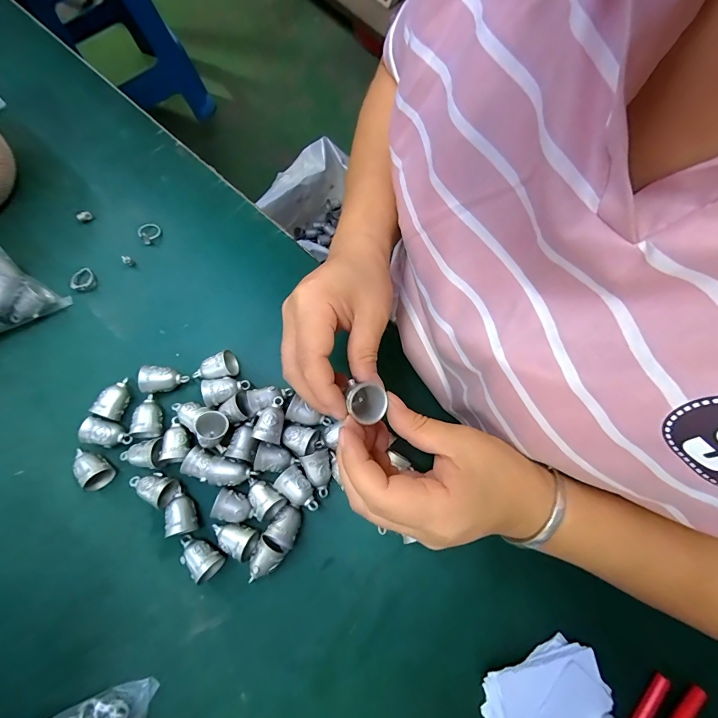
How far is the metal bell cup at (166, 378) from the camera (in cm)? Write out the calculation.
Edge pixels: (137, 379), (189, 379)
Real size: about 4.7 cm
Apparent size = 189 - 137 = 52 px
Focal length: about 360 px
Distance from the camera = focal length * real size / apparent size = 360 * 4.7 / 52 = 32.5 cm
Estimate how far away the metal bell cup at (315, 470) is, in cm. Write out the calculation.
Edge pixels: (309, 454), (326, 496)
Real size: about 3.7 cm
Apparent size = sqrt((326 - 309)^2 + (496 - 454)^2) = 45 px
Distance from the camera = focal length * real size / apparent size = 360 * 3.7 / 45 = 29.6 cm
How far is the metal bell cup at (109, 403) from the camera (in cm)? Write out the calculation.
Edge pixels: (127, 378), (106, 419)
Real size: about 4.0 cm
Apparent size = sqrt((127 - 106)^2 + (419 - 378)^2) = 46 px
Distance from the camera = focal length * real size / apparent size = 360 * 4.0 / 46 = 31.3 cm
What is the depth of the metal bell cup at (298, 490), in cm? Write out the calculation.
Edge pixels: (282, 471), (315, 510)
Real size: about 4.1 cm
Apparent size = sqrt((315 - 282)^2 + (510 - 471)^2) = 51 px
Distance from the camera = focal length * real size / apparent size = 360 * 4.1 / 51 = 28.9 cm
